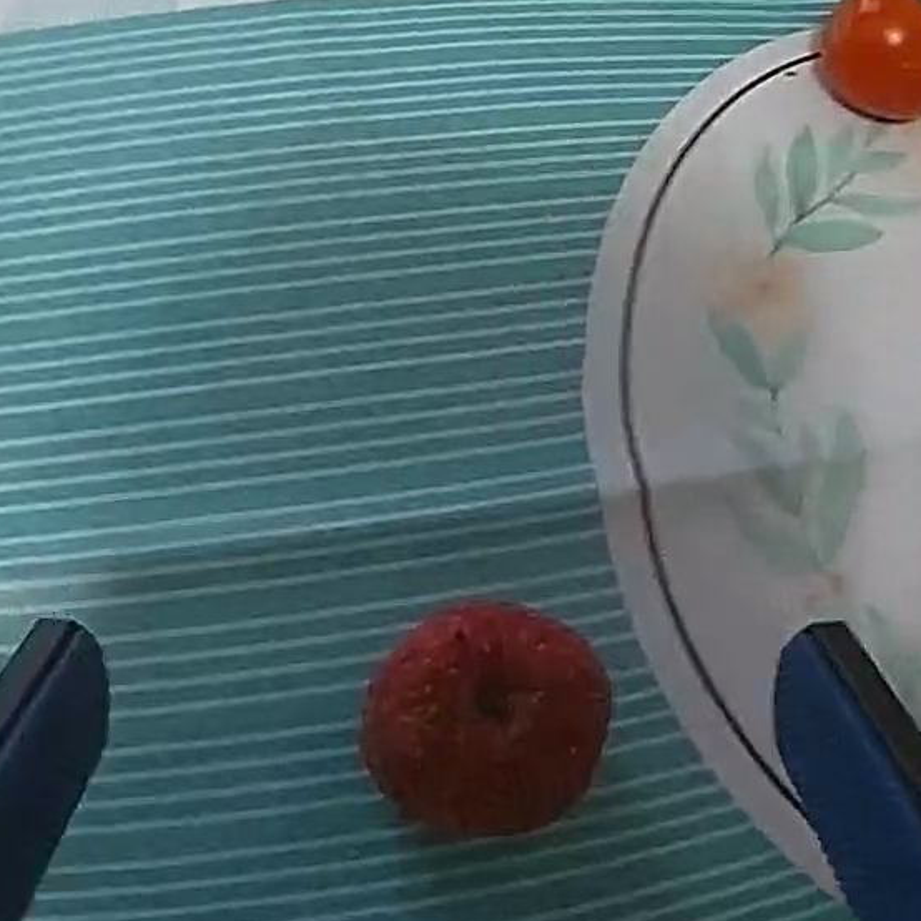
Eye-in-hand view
Would the NumPy slice img[:, :img.shape[1] // 2] include the part of the white plate at (863, 363)?
Answer: No.
Measured horizontally, which side edge of the photo is a longer distance from the white plate at (863, 363): left or right?
Answer: Left.
